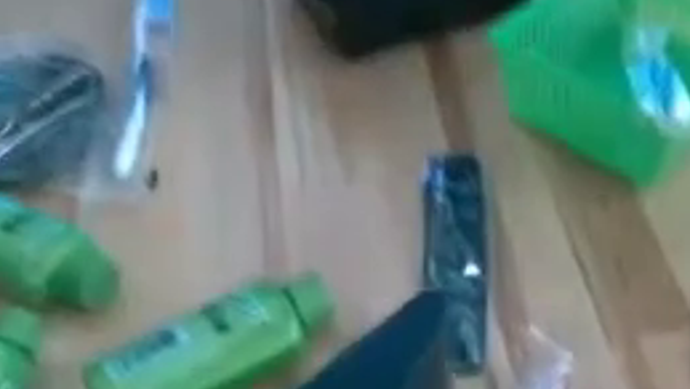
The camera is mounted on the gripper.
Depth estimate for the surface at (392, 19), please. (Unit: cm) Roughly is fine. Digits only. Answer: 50
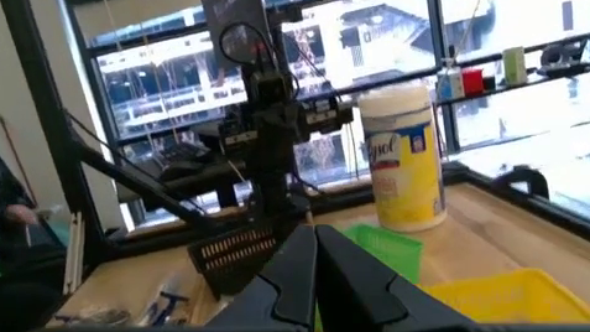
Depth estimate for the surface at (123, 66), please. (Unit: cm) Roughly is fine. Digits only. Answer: 340
